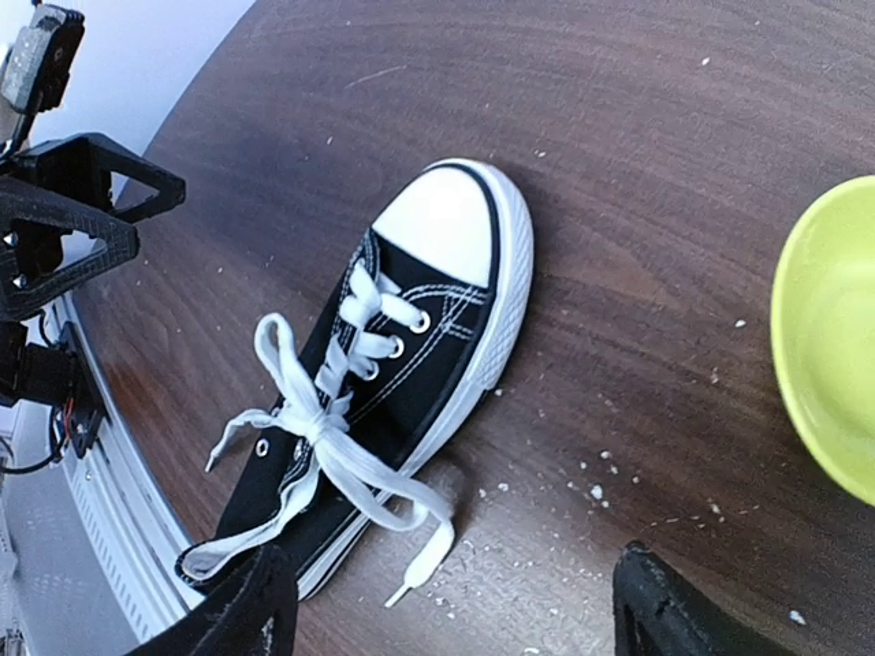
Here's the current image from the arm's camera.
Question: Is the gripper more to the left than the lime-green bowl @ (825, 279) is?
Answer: Yes

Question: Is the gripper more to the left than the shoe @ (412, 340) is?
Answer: No

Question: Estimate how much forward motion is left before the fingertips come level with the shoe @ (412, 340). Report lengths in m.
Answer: 0.11 m

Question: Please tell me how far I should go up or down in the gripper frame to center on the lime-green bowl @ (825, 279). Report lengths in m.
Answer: Up by 0.05 m

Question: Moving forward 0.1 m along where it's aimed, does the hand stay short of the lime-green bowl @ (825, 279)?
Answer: No

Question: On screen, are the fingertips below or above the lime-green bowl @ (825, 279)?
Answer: Below

